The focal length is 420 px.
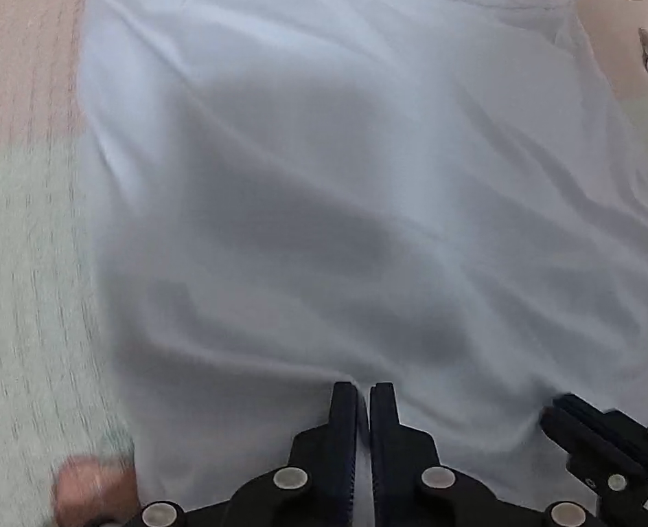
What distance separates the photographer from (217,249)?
164 millimetres

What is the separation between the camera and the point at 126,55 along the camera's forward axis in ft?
0.576

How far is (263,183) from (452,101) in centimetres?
13.0

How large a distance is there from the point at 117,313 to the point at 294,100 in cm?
12.5

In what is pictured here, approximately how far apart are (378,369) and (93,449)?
0.120m

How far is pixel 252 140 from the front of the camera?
0.590ft

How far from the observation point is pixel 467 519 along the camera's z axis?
2.45 inches

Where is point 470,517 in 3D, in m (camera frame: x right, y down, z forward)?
(0.025, 0.046, 0.062)

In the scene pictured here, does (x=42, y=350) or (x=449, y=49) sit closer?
(x=42, y=350)

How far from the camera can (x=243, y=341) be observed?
6.02 inches

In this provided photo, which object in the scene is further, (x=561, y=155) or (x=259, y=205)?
(x=561, y=155)

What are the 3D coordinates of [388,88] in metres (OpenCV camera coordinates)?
(0.033, -0.095, 0.212)

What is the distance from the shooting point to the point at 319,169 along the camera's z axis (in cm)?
18.4

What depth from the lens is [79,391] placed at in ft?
0.453

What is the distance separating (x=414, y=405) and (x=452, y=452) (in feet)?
0.095

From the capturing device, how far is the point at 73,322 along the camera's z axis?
0.146 meters

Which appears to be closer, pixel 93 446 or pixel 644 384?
pixel 93 446

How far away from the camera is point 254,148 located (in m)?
0.177

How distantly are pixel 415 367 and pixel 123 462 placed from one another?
125 mm

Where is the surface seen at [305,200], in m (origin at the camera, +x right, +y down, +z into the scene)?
(-0.008, -0.026, 0.176)

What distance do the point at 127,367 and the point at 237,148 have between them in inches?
3.92
